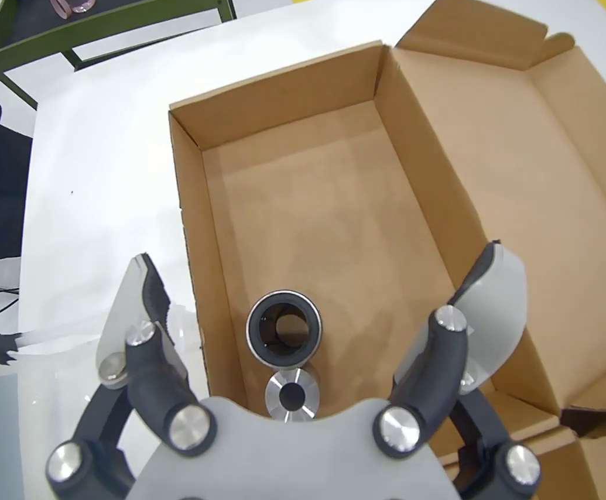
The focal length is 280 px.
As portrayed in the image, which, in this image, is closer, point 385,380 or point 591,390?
point 591,390

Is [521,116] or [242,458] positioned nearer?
[242,458]

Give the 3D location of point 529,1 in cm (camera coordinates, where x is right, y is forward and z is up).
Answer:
(94.7, 100.1, 103.9)

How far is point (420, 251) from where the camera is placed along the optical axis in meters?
0.25

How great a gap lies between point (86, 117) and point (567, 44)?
578 millimetres

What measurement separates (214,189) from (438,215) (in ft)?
0.72

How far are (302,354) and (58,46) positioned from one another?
923mm

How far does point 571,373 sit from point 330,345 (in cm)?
16.5

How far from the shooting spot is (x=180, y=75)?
340 millimetres

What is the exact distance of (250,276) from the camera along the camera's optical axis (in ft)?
0.87

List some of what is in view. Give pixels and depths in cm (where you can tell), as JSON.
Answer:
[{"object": "black inner ring", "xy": [284, 329]}, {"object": "plain silver cylinder", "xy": [292, 396], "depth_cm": 19.6}]

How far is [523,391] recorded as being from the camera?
18.5 centimetres

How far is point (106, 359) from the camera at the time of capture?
85 mm

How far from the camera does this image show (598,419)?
145 millimetres

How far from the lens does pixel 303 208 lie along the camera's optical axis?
0.901 ft

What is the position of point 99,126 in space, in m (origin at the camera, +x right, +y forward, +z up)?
(-0.254, 0.337, 0.154)

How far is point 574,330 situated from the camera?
0.18 metres

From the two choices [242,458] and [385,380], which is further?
[385,380]
